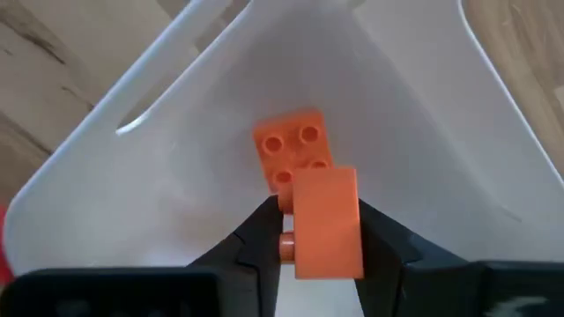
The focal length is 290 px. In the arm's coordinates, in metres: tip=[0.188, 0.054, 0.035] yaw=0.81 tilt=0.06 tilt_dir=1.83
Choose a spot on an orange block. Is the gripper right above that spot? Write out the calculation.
Orange block: at (327, 223)
Spot straight below the gripper: (314, 208)
Offset right in the image ≈ 0.000 m
Offset up in the image ≈ 0.008 m (measured in the arm's xy plane; from this camera angle, the point appears below the landing spot)
Image right, in the arm's axes = (cos(yaw), sin(yaw)) = (cos(0.81), sin(0.81)) = (0.689, 0.724)
Image up, in the arm's axes = (-sin(yaw), cos(yaw)) = (-0.724, 0.689)
Move = offset right · image right + offset up · image up = 0.000 · (0.689, 0.724) + 0.008 · (-0.724, 0.689) = (-0.006, 0.006) m
Goal = tip + move = (0.188, 0.054) + (-0.006, 0.006) = (0.182, 0.060) m
Length of the move = √((-0.006)² + 0.006²) = 0.008 m
Lined up (within 0.02 m)? 0.008 < 0.02, so yes
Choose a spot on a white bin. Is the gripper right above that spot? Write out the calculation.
White bin: at (458, 132)
Spot straight below the gripper: (314, 208)
Offset right in the image ≈ 0.086 m
Offset up in the image ≈ 0.017 m
Image right, in the arm's axes = (cos(yaw), sin(yaw)) = (cos(0.81), sin(0.81)) = (0.689, 0.724)
Image up, in the arm's axes = (-sin(yaw), cos(yaw)) = (-0.724, 0.689)
Move = offset right · image right + offset up · image up = 0.086 · (0.689, 0.724) + 0.017 · (-0.724, 0.689) = (0.047, 0.074) m
Goal = tip + move = (0.188, 0.054) + (0.047, 0.074) = (0.235, 0.128) m
Length of the move = √(0.047² + 0.074²) = 0.088 m
Lined up (within 0.02 m)? 0.088 ≥ 0.02, so no
